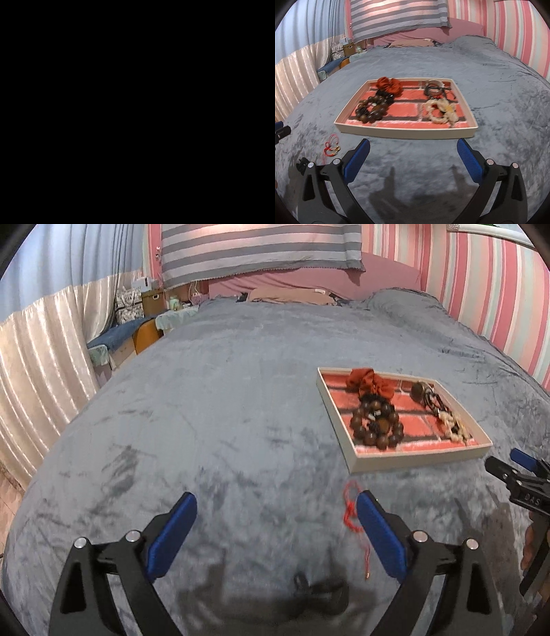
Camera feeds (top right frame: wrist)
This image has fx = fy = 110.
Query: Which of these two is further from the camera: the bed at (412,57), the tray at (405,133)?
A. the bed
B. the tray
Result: A
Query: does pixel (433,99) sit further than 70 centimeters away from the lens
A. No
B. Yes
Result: A
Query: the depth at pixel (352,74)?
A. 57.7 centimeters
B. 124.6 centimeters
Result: A
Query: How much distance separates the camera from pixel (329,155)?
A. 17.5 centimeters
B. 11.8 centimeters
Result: A
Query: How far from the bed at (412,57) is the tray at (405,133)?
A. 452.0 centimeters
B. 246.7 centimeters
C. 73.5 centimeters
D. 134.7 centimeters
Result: C
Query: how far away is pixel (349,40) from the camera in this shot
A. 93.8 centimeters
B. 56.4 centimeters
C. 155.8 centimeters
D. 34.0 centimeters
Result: C
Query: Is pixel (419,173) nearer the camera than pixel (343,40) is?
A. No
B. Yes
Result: B
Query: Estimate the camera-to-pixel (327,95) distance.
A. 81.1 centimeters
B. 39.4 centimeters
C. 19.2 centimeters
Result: B
